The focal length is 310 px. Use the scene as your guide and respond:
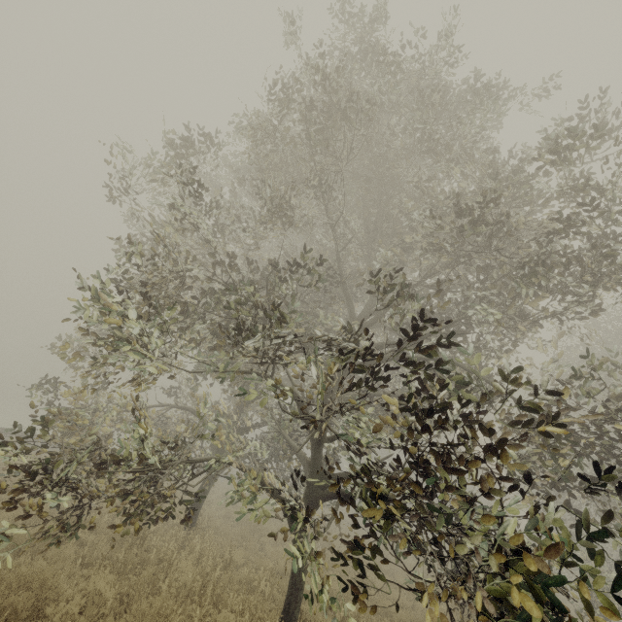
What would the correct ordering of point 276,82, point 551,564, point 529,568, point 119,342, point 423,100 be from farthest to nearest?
point 423,100 > point 276,82 > point 119,342 > point 551,564 > point 529,568

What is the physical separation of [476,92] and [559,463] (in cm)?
833

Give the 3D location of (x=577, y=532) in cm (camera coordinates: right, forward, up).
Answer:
(213, 248, -176)

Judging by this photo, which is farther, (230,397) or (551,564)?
(230,397)

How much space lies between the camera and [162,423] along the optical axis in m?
12.7

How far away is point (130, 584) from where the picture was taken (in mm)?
6203

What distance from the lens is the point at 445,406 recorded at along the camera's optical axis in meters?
3.49

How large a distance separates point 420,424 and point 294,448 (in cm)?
594

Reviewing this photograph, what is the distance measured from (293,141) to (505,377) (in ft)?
23.8

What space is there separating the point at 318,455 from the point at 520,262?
19.1 feet

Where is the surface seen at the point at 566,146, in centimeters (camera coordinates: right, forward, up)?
(438, 534, 283)

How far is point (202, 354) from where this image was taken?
993cm

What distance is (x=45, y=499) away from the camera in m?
4.91

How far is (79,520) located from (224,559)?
161 inches

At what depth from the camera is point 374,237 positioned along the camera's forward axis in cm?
993

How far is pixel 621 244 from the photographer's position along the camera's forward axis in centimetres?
469

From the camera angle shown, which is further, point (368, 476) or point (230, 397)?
point (230, 397)

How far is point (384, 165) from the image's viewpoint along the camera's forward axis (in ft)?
30.3

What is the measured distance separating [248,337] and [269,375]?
73.4 inches

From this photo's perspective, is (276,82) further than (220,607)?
Yes

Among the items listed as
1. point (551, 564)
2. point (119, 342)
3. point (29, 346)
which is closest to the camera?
point (551, 564)

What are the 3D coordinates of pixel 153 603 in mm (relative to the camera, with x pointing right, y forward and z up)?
(-2981, 5871, -5513)

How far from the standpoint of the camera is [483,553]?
8.98 feet
